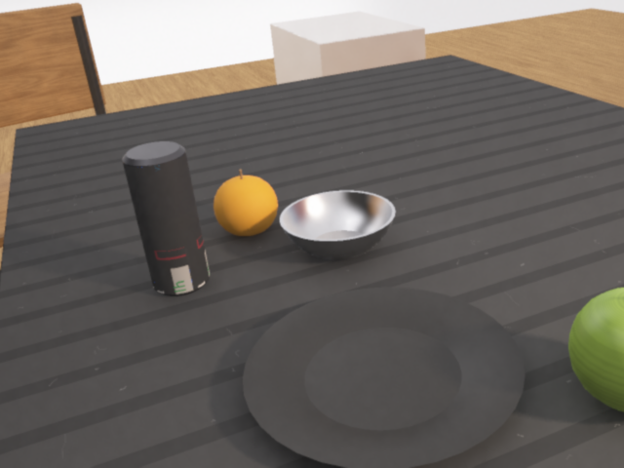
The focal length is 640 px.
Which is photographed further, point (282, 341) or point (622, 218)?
point (622, 218)

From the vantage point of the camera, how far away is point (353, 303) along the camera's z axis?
53.7cm

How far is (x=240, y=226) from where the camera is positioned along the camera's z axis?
667 mm

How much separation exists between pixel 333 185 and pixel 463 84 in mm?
501

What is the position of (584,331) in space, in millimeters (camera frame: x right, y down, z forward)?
(173, 62, 399)

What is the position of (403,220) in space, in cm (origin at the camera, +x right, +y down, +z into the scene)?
(9.9, -1.4, 69.4)

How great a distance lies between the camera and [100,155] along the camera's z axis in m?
0.987

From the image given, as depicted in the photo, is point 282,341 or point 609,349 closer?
point 609,349

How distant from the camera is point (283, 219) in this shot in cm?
63.8

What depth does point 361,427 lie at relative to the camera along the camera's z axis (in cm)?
42.1

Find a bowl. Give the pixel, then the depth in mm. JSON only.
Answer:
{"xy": [337, 223], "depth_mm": 682}

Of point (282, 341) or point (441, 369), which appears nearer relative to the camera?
point (441, 369)

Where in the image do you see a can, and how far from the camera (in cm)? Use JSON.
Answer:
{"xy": [167, 216], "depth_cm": 56.0}

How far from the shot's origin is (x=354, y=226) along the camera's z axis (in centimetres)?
67.6

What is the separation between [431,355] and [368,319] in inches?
2.61

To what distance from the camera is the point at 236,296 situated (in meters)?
0.589

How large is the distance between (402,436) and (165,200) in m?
0.283

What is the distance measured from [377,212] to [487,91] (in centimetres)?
56.5

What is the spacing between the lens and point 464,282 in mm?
572
